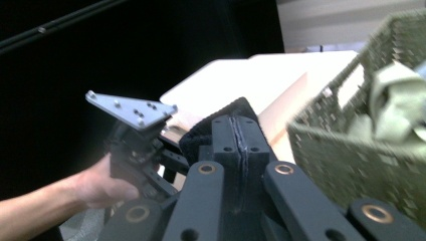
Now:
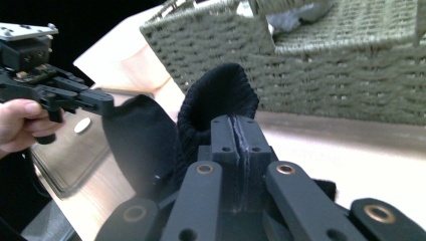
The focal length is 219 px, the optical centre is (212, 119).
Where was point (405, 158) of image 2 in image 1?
out of view
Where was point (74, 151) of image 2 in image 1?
hidden
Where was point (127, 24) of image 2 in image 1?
[214, 65]
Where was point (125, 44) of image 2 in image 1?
[208, 85]
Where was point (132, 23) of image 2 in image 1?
[220, 66]
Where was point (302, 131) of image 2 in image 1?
out of view
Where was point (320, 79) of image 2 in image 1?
out of view
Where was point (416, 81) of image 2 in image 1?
out of view
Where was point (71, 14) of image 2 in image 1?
[151, 34]
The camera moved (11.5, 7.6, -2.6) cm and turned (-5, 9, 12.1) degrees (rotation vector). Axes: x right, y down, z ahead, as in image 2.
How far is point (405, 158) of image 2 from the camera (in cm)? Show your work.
Match in image 1: out of view, so can't triangulate
Estimated depth ≈ 14.5 cm
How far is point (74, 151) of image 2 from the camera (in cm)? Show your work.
Match in image 1: hidden, so can't triangulate
Estimated depth ≈ 37.9 cm
